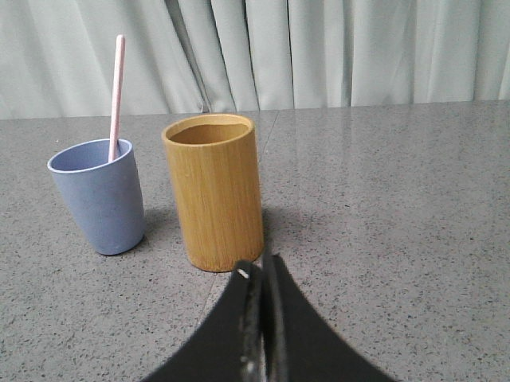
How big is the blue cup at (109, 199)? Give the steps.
Real size ≈ 12.2 cm
Edges: (83, 142), (132, 247)
Apparent size = √((132 - 83)² + (247 - 142)²) = 116 px
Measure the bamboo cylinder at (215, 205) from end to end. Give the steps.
Real size ≈ 15.2 cm
Edges: (206, 114), (222, 270)
Apparent size = √((222 - 206)² + (270 - 114)²) = 157 px
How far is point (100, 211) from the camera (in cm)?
37.7
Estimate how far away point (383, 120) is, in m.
0.678
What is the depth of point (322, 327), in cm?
7.7
